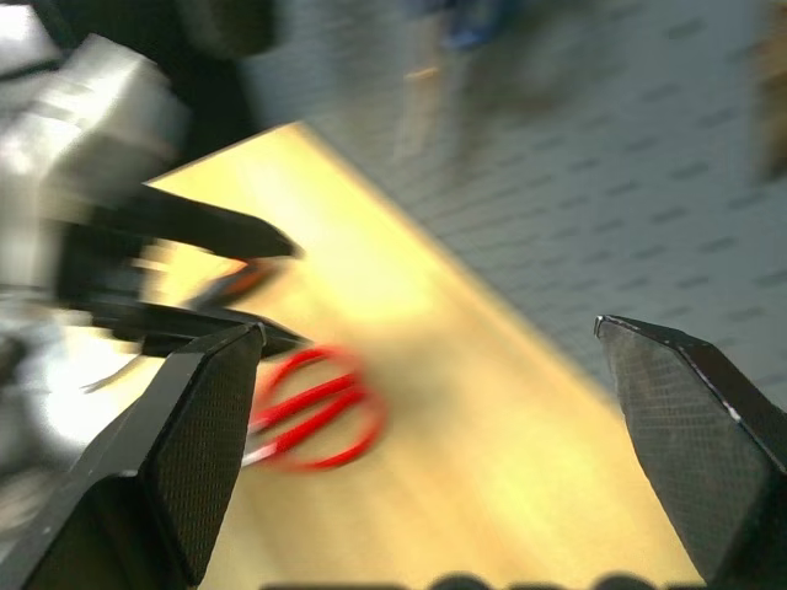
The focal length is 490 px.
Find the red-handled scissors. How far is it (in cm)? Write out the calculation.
Pixel: (346, 392)
Opposite edges: (311, 470), (322, 346)
Size in pixels = √((322 − 311)² + (470 − 346)²) = 124 px
Real size ≈ 9.2 cm
Depth = focal length × real size ÷ size in pixels = 490 × 9.2 ÷ 124 = 36.4 cm
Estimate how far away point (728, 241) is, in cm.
19.6
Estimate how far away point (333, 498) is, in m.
0.299
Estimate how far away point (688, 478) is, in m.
0.075
